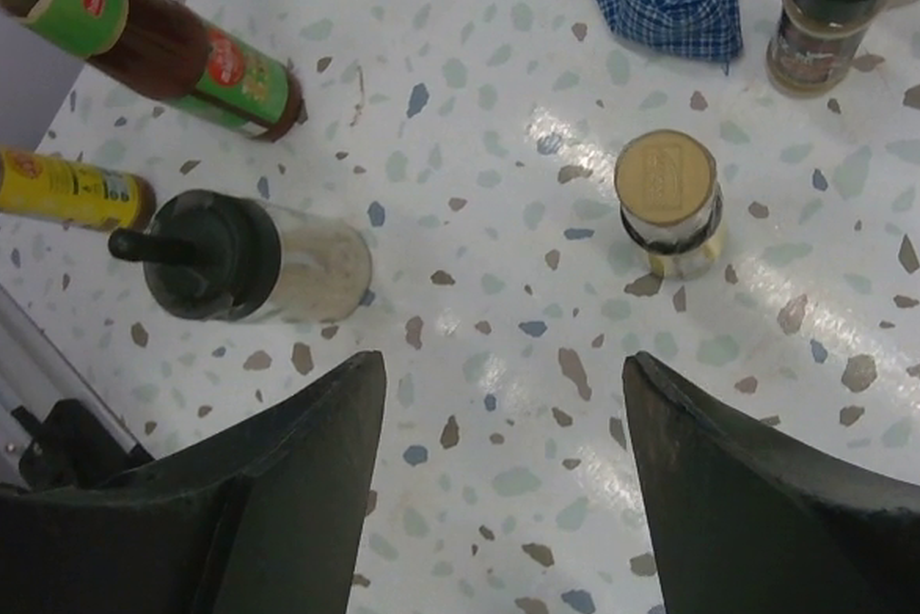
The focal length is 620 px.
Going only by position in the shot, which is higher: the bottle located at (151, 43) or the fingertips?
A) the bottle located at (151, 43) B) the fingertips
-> A
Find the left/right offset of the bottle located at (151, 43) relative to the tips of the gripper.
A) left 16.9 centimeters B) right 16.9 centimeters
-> A
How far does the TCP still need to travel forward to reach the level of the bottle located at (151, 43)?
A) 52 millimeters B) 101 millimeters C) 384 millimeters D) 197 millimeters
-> D
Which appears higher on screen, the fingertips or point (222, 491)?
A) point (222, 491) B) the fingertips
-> B
